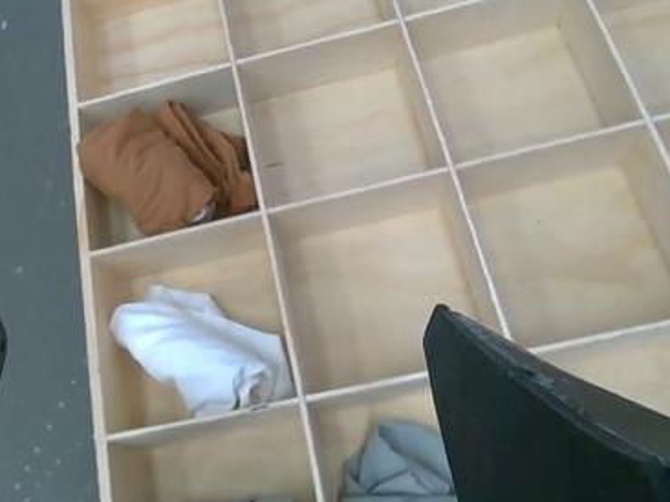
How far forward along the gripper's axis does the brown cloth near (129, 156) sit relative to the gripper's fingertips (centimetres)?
23.3 centimetres

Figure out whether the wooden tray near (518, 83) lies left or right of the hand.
right

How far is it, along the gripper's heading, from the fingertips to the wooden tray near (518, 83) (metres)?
0.291 metres

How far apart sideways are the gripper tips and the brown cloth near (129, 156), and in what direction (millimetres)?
58 millimetres to the left

